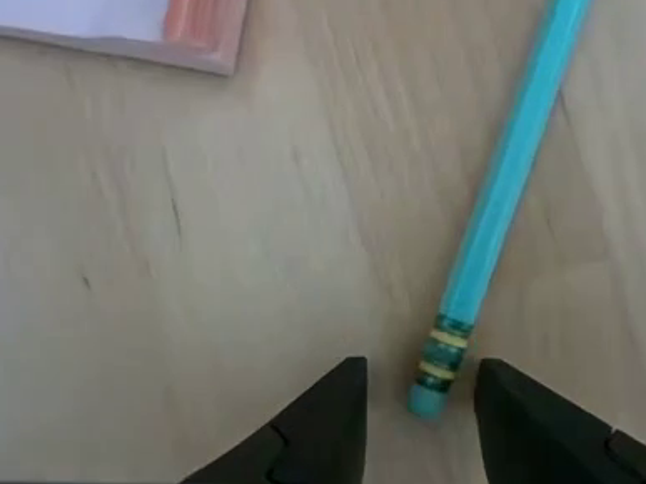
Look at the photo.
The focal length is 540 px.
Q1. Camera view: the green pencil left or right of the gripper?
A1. right

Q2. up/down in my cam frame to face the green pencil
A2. up

